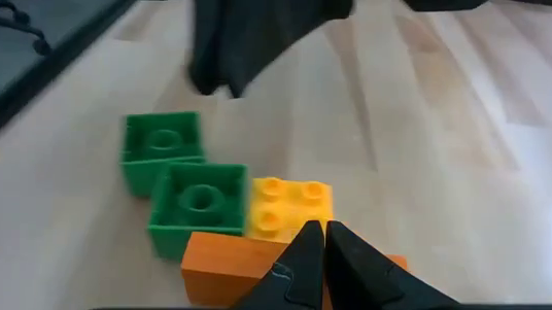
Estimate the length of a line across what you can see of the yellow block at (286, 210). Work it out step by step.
Physical span ≈ 2.8 cm
Edges: (251, 207), (333, 215)
Span in pixels = √((333 - 251)² + (215 - 207)²) = 82 px
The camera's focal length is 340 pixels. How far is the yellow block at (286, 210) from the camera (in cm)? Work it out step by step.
Distance from the camera = focal length × physical span / span in pixels = 340 × 2.8 / 82 = 11.6 cm
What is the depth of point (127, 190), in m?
0.14
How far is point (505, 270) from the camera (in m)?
0.14
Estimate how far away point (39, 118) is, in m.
0.17
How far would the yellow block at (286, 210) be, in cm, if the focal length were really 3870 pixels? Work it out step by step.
Distance from the camera = focal length × physical span / span in pixels = 3870 × 2.8 / 82 = 132.1 cm
